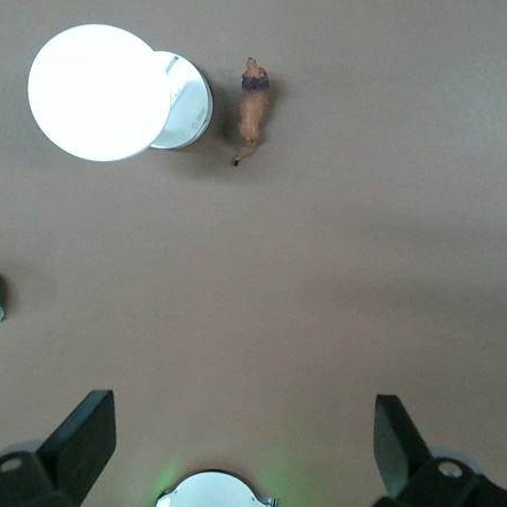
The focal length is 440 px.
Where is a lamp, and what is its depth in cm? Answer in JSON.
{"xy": [111, 98], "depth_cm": 37.3}
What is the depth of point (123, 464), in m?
0.714
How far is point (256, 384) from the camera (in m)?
0.675
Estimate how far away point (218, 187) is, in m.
0.611
